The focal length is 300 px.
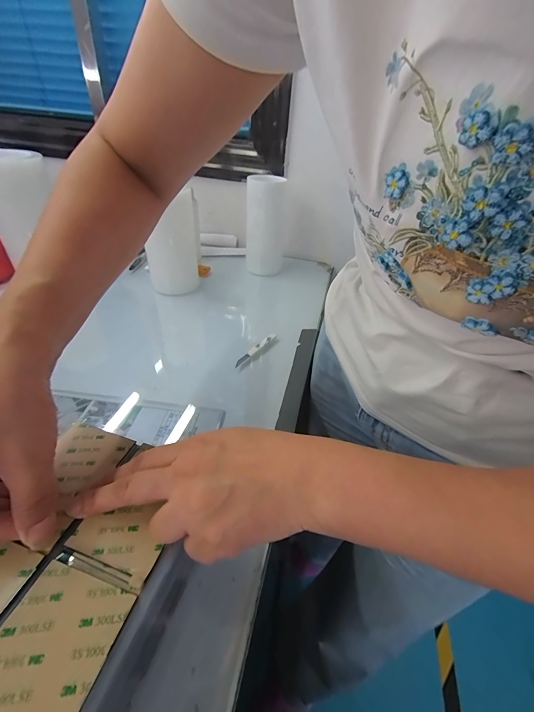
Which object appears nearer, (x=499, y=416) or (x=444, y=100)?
(x=444, y=100)

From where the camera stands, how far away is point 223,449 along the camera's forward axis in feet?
0.673

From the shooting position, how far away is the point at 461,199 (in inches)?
4.99

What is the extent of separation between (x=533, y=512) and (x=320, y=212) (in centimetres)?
78.3

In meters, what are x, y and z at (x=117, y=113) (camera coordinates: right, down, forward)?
(-0.124, -0.201, 0.250)

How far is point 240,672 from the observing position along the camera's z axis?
222 millimetres

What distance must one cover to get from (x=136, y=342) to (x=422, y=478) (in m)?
0.632

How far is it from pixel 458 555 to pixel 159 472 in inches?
7.05

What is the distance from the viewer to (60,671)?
0.154 m

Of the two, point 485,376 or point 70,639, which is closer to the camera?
point 70,639

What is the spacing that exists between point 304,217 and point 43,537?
2.626 ft

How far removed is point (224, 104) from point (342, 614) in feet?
1.963

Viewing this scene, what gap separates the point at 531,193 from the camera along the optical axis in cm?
11.3

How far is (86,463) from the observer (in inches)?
9.57

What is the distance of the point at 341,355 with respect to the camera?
346 mm

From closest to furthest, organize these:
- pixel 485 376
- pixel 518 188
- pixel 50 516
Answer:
pixel 518 188, pixel 50 516, pixel 485 376

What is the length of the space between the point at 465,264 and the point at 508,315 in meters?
0.035

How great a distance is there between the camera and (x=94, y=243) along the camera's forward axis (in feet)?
0.769

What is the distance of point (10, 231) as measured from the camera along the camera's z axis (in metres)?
0.548

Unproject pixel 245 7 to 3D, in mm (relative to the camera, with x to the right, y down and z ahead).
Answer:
(-12, -195, 168)

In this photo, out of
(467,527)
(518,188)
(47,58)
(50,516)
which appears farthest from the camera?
(47,58)

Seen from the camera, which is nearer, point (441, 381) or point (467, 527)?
point (467, 527)

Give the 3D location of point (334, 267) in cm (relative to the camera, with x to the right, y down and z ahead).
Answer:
(18.9, -24.6, 83.6)
